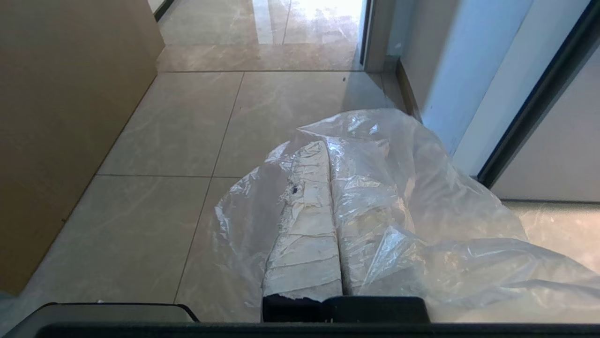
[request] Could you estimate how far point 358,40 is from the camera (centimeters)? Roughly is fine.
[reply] Point 358,40 is at a depth of 150 cm.
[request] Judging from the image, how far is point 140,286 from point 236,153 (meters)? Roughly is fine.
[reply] Measured in 3D, the distance from point 140,286 to point 236,153 is 0.49 m.
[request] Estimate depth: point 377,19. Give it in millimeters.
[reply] Point 377,19 has a depth from the camera of 1169 mm.
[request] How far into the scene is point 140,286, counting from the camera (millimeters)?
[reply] The camera sees point 140,286 at a depth of 767 mm.
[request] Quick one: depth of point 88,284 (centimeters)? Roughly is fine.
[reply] The estimated depth of point 88,284 from the camera is 77 cm.
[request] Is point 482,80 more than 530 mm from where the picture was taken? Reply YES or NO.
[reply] YES
